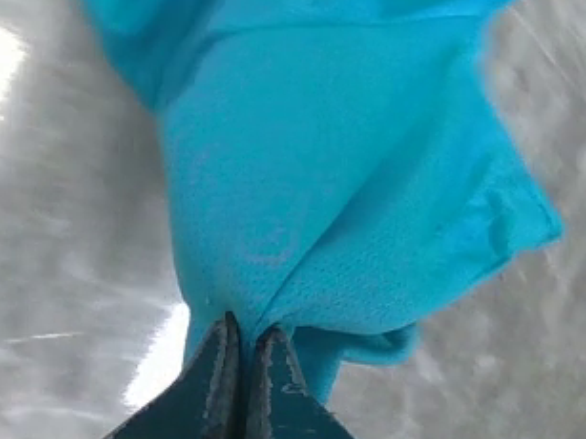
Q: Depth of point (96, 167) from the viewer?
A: 24.4 centimeters
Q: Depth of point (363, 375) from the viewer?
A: 28.6 centimeters
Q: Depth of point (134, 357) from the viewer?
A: 25.9 centimeters
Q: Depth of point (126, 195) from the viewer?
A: 24.8 centimeters
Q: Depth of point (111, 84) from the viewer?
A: 24.0 centimeters
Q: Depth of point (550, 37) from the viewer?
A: 27.8 centimeters
